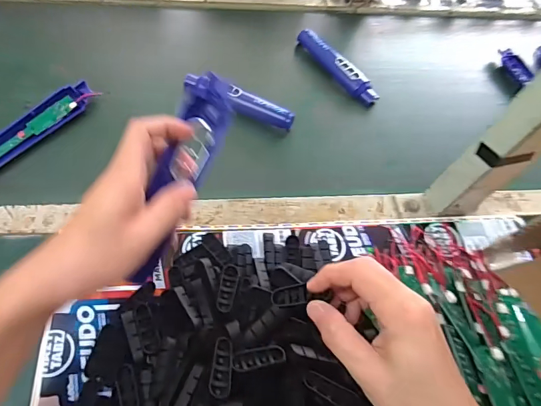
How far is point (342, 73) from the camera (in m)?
0.64
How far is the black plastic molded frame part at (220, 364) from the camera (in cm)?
33.6
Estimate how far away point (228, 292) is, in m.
0.39
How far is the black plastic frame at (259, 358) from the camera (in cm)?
35.2
